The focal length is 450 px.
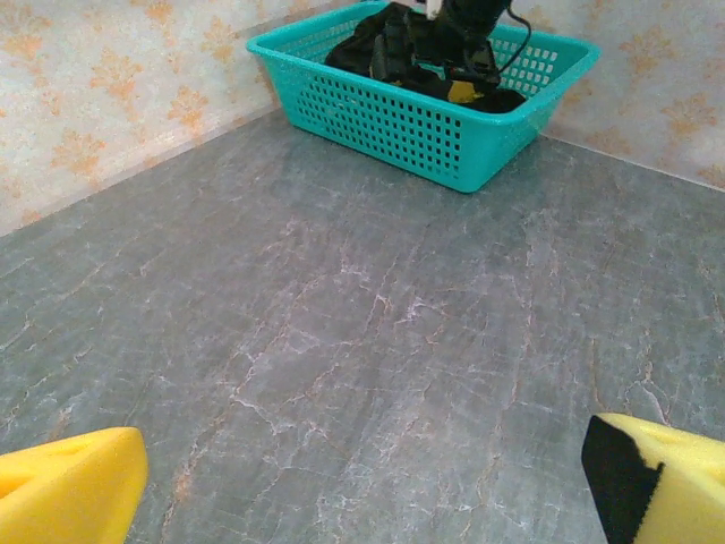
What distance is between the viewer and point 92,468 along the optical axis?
0.08m

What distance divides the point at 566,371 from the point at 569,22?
0.47m

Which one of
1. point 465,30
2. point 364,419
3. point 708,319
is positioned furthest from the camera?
point 465,30

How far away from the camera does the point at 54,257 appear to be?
0.41 metres

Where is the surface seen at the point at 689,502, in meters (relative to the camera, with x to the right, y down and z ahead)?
(0.049, 0.034, 0.065)

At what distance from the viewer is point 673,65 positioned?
0.52 m

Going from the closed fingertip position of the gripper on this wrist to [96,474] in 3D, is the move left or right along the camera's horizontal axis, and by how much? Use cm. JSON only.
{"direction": "left", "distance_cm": 4.7}

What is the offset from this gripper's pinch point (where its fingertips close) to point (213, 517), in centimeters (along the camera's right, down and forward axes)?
(-8.3, 10.5, 15.9)

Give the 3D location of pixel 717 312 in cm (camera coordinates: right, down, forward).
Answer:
(29.1, 3.2, 35.6)

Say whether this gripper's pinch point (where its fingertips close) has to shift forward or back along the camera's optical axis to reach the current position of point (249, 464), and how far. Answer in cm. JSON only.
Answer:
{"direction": "forward", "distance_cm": 18.1}

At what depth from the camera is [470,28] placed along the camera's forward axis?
450 mm

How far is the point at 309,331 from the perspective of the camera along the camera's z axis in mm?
348

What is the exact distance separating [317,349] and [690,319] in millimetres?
296

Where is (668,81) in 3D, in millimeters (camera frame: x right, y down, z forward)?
(371, -229, 525)

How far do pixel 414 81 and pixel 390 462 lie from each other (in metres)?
0.38

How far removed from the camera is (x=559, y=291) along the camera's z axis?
37.4 centimetres

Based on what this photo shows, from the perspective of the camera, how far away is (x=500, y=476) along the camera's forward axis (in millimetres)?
266

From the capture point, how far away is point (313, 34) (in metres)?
0.60

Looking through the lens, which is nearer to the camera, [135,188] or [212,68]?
[135,188]

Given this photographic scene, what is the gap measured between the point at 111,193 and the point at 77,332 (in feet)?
0.66

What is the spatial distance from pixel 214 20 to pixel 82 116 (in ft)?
0.65

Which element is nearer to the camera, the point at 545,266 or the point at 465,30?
the point at 545,266

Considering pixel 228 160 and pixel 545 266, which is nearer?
pixel 545 266

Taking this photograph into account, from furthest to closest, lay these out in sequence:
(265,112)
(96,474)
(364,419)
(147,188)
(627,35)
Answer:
(265,112) > (627,35) > (147,188) > (364,419) > (96,474)

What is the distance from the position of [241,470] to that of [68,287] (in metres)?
0.24

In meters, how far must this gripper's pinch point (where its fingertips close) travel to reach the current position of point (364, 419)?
0.21

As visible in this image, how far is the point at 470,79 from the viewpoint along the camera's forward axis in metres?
0.49
